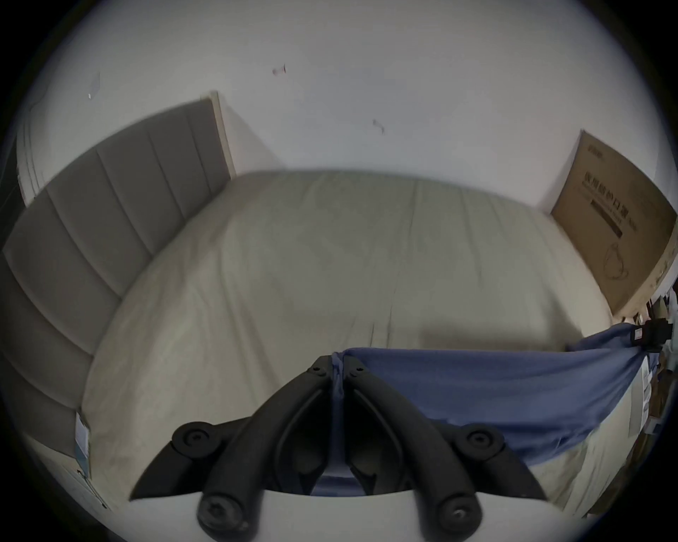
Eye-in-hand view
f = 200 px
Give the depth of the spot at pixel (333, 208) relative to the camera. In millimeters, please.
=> 470 millimeters
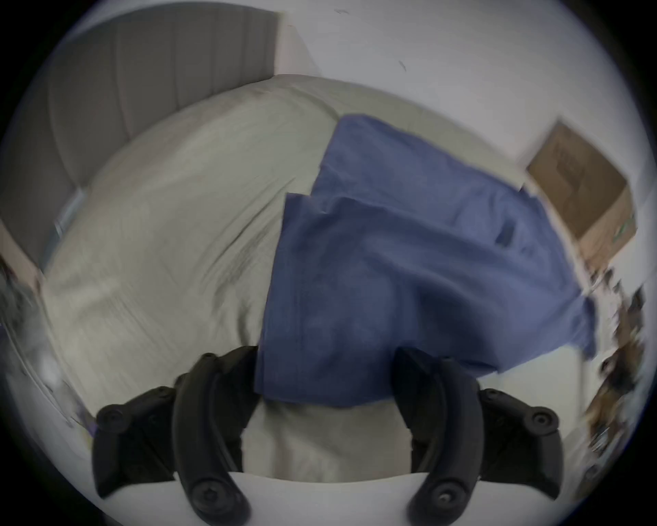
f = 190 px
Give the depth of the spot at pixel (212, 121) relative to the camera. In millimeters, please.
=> 201 millimeters
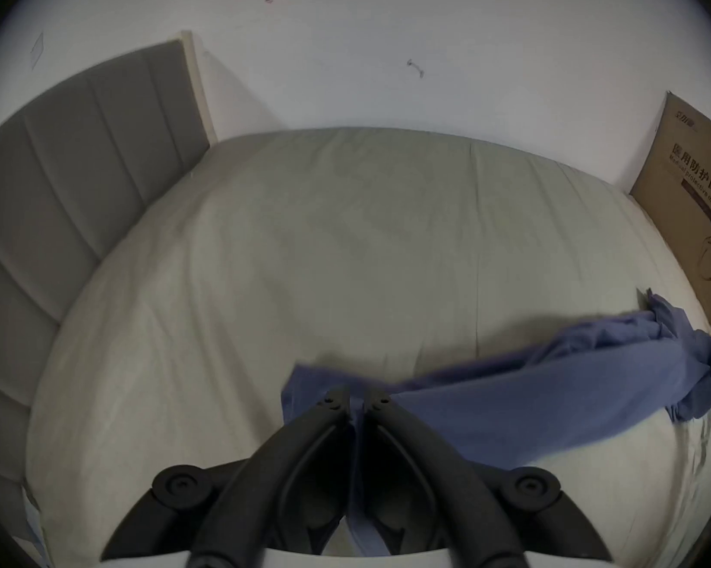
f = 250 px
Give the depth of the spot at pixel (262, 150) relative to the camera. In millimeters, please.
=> 447 millimeters
